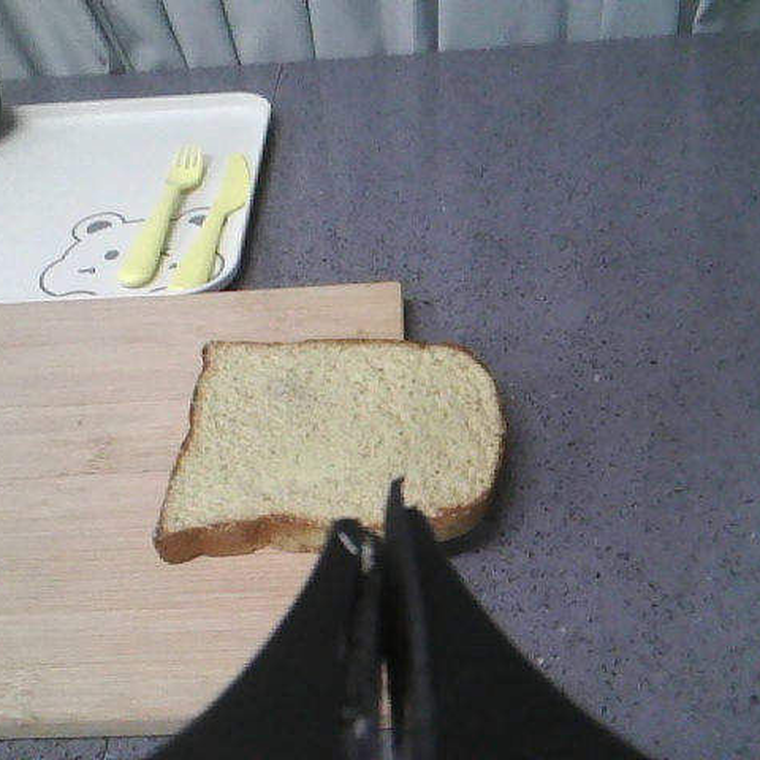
Suppose the picture is rotated 270 degrees counterclockwise. Is the cutting board near (x=27, y=613) then in the bottom or top half?
=> top
If the arm reached for the image centre instead of the cutting board near (x=27, y=613), which way would it be off from the cutting board near (x=27, y=613), left or right?
=> right
